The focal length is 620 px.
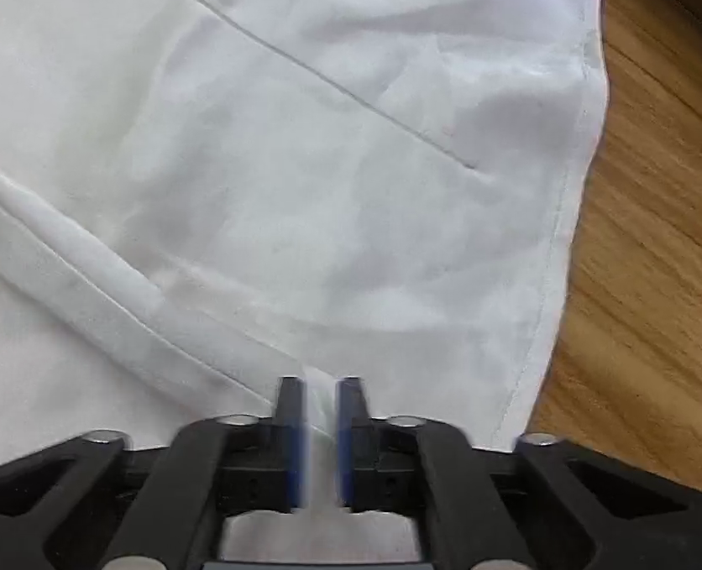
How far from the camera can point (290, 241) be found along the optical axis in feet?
0.724

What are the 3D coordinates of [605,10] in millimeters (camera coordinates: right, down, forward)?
(157, -164, 337)

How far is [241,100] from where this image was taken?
0.765ft

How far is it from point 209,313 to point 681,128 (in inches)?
10.98

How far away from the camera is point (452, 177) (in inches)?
9.90

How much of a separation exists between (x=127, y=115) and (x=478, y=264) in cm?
14.4

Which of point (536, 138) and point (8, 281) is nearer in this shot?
point (8, 281)

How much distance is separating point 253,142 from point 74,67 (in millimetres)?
76

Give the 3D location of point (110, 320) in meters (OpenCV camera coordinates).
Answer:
(-0.074, 0.012, 0.187)

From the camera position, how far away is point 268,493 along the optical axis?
0.094 meters

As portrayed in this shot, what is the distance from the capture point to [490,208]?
0.253 meters

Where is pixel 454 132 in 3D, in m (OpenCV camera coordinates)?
(0.044, -0.064, 0.259)

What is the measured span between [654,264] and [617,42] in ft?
0.461

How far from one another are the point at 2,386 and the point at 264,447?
11.9 cm

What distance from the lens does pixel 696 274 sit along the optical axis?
0.286 m

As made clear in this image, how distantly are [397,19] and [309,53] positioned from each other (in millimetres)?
51

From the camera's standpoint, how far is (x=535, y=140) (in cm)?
27.0

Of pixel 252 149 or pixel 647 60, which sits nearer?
pixel 252 149

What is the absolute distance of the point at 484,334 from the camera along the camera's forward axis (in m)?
0.233

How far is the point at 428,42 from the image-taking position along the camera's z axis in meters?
0.272
